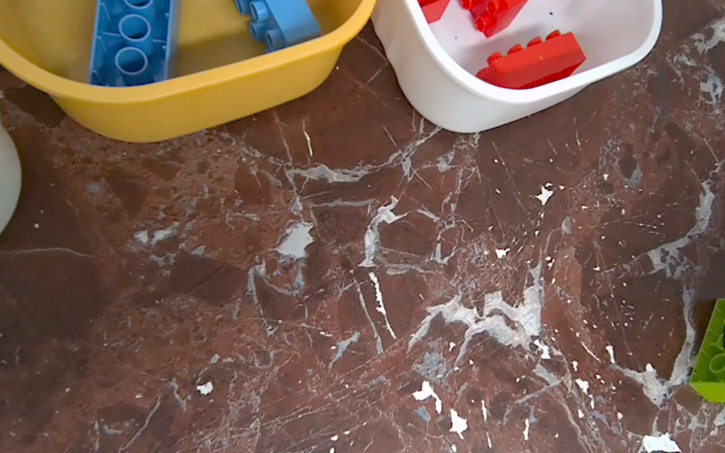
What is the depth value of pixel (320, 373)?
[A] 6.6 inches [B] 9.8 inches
B
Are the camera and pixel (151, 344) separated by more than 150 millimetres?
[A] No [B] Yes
B
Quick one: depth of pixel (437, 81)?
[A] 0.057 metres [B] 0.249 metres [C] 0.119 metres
B
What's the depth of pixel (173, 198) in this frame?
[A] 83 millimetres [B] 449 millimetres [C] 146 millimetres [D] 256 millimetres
D
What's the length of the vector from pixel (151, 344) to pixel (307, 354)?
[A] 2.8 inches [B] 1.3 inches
A
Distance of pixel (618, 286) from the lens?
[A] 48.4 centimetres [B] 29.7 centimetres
B
